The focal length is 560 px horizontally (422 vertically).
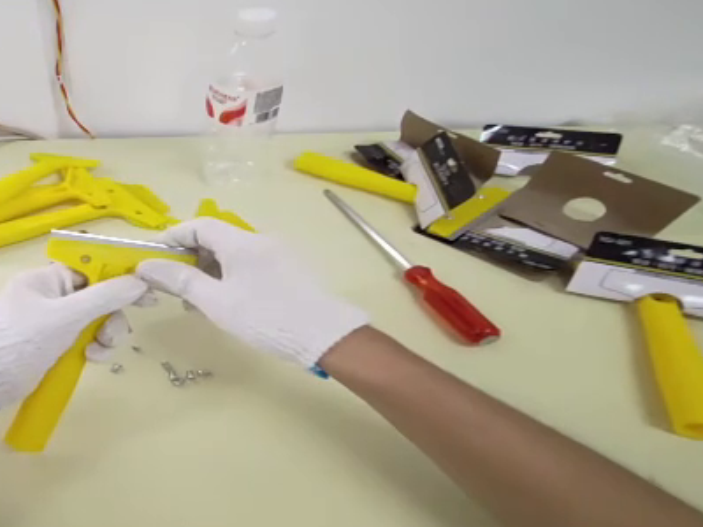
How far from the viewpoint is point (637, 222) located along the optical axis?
2.195 ft

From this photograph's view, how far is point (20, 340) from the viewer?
0.27 metres

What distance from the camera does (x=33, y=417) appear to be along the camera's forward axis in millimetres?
318

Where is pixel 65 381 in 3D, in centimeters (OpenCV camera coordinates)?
(-16.6, 10.2, 32.3)

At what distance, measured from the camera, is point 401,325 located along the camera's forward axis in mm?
511

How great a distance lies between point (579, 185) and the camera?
683 millimetres

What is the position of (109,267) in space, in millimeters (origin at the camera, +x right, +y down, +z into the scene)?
(-143, 6, 338)

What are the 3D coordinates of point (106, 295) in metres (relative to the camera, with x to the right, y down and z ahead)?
(-0.136, 0.028, 0.316)

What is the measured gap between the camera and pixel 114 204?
528 mm

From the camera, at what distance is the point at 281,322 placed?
330 millimetres

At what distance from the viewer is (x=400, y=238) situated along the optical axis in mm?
599

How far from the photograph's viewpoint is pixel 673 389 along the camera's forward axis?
1.682ft
